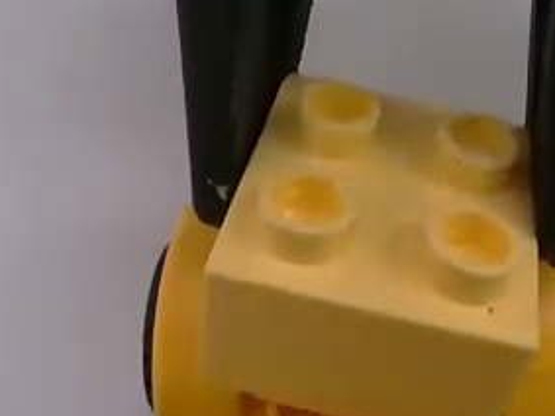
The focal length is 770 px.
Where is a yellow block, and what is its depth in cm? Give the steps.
Pixel: (373, 261)
Edge pixels: (224, 223), (535, 296)
Size in pixels = √((535 - 224)² + (296 - 223)²) = 319 px
Real size ≈ 3.2 cm
Distance = focal length · real size / size in pixels = 770 · 3.2 / 319 = 7.7 cm
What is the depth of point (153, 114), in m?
0.17
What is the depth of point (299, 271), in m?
0.07
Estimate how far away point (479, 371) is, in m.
0.07
